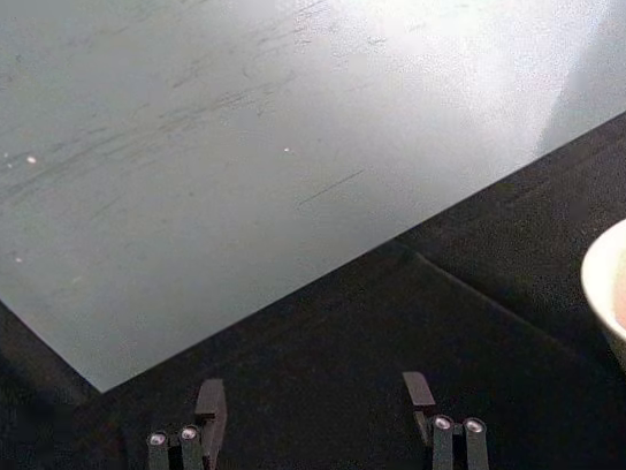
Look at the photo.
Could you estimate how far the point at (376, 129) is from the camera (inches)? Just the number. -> 29.2
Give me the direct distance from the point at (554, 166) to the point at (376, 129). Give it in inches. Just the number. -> 12.8
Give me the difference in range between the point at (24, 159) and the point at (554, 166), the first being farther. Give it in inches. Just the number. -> 4.0
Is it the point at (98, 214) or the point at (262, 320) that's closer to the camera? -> point at (262, 320)
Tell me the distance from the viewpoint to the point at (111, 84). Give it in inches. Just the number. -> 22.7
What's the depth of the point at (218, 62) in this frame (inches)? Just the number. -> 24.2
